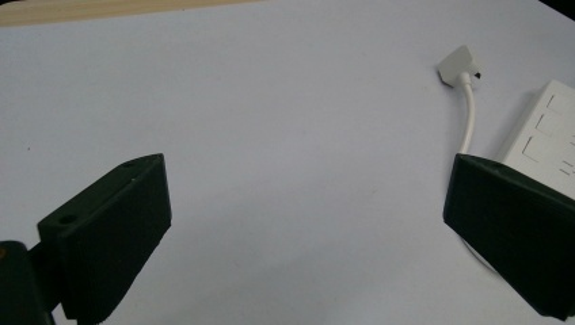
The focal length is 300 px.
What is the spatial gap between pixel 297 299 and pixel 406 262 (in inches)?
3.20

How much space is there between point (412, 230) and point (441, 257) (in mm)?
26

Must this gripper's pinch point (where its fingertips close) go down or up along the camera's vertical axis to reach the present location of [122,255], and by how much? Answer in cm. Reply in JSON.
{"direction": "down", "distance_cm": 2.0}

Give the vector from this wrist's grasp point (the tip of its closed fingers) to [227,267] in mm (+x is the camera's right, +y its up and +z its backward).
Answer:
(-47, -63, -71)

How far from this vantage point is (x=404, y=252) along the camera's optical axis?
20.7 centimetres

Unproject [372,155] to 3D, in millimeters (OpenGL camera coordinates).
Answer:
(73, 7, -254)

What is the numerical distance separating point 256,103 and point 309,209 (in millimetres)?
111

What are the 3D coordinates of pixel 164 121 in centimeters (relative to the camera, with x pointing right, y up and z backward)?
(-10.0, 3.4, -23.9)

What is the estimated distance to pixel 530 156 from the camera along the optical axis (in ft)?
0.82

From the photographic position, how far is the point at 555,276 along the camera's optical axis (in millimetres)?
65

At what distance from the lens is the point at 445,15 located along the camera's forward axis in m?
0.43

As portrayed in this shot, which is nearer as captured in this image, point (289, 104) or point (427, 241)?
point (427, 241)

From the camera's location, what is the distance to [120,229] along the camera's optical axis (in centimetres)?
6.9

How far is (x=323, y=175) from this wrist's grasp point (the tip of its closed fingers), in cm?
12.3

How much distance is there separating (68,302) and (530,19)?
2.140 ft

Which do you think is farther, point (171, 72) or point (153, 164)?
point (171, 72)

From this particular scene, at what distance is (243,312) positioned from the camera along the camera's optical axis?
16.9cm

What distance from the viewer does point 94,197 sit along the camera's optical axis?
67mm

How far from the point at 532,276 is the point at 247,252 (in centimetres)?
15.0

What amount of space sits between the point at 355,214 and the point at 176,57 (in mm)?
222

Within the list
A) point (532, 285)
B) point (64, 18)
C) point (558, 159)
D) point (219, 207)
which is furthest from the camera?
point (64, 18)

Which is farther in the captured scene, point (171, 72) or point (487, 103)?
point (487, 103)

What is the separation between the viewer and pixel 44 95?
234 millimetres

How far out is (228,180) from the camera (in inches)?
8.55

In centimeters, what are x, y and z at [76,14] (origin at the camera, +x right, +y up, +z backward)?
(-22.2, 15.7, -30.7)

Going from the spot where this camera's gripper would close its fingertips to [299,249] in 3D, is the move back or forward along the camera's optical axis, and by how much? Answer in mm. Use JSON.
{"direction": "forward", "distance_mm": 84}

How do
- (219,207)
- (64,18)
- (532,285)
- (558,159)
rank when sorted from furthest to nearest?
(64,18)
(558,159)
(219,207)
(532,285)
